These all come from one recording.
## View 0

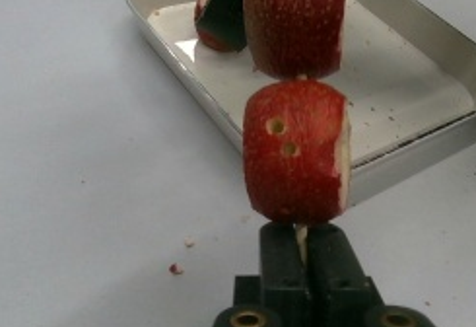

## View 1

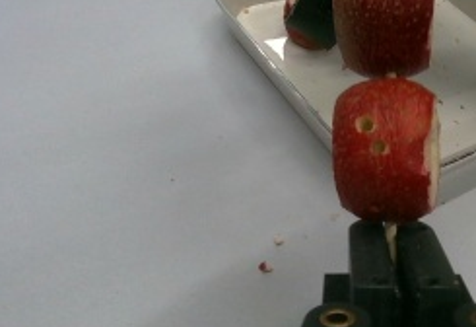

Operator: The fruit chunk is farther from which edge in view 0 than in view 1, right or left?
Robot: right
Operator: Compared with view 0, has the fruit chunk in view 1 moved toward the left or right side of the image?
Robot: right
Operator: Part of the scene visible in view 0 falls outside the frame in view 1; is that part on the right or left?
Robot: right
